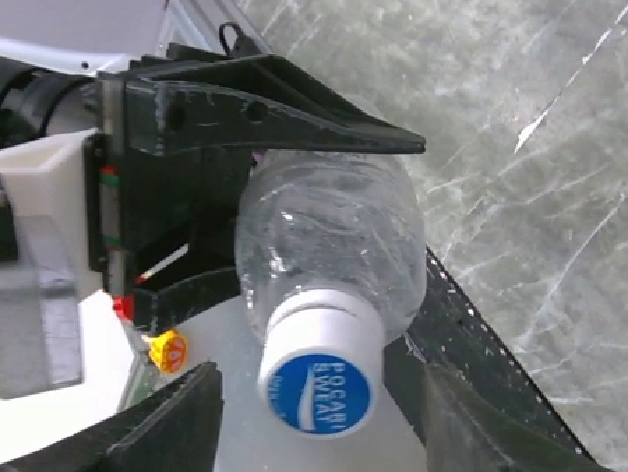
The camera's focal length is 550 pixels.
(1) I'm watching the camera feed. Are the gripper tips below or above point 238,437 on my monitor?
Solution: In the camera image, the gripper tips are above point 238,437.
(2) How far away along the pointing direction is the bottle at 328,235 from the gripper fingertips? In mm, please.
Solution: Along the gripper's pointing direction, the bottle at 328,235 lies ahead of the fingertips by 58 mm.
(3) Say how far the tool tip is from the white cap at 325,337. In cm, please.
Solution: From the fingertips, the distance to the white cap at 325,337 comes to 1.4 cm.
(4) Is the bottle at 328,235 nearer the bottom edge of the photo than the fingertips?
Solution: No.
